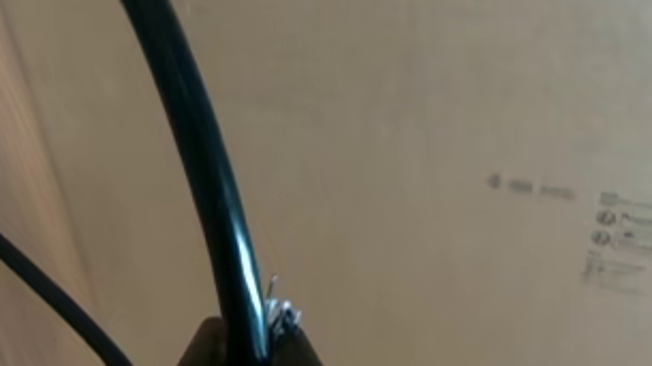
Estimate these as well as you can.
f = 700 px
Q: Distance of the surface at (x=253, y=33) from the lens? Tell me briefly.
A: 647 millimeters, roughly.
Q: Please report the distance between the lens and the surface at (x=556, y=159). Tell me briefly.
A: About 648 millimeters from the camera.
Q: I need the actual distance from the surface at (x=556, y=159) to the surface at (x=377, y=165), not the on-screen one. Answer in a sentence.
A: That's roughly 168 millimeters.
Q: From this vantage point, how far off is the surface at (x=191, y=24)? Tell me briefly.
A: 661 millimeters or so.
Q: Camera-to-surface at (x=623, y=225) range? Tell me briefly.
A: Approximately 675 millimeters.
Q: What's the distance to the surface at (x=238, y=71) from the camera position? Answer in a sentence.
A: It's 681 millimeters away.
